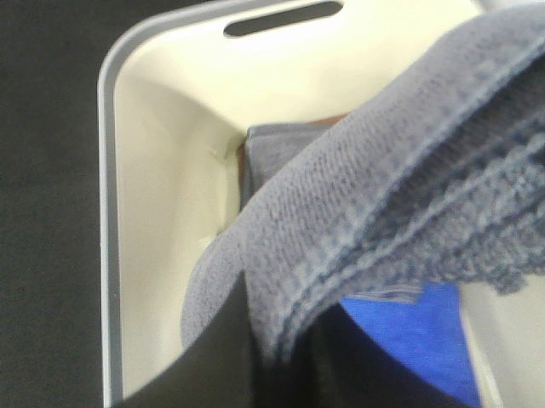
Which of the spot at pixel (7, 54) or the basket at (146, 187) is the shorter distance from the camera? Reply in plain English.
I'd say the basket at (146, 187).
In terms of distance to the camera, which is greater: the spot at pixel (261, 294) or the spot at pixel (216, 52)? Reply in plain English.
The spot at pixel (216, 52) is the more distant one.
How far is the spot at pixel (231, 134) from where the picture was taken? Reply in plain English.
18.0 inches.
